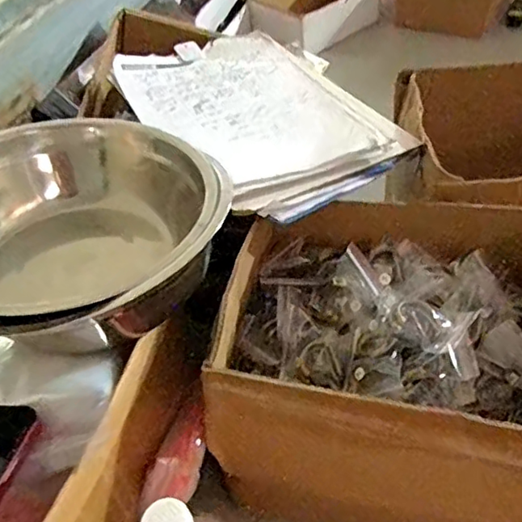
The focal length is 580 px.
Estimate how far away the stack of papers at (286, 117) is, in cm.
65.8
